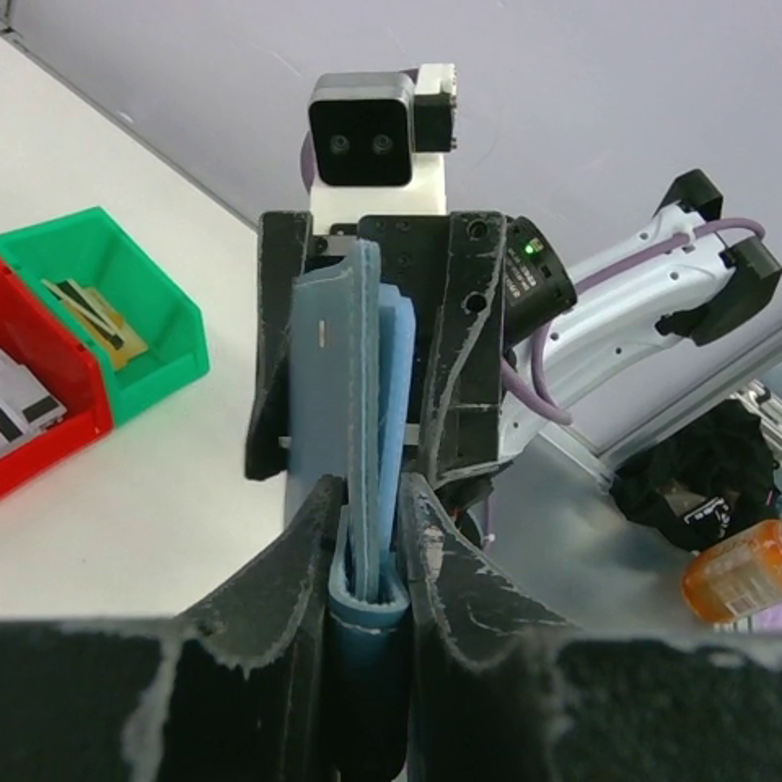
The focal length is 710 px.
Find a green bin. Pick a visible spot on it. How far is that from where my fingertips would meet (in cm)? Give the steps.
Where the fingertips would meet: at (371, 481), depth ≈ 14.9 cm
Green bin: at (79, 248), depth ≈ 65.3 cm
Forward = object depth - fingertip depth = 65.3 - 14.9 = 50.4 cm
Right of the fingertips ≈ -27.9 cm
Down from the fingertips ≈ -15.4 cm
Straight-line distance = √(forward² + right² + down²) = √(50.4² + (-27.9)² + (-15.4)²) = 59.6 cm
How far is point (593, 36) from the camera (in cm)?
71.1
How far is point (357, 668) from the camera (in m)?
0.093
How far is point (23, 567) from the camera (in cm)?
51.7
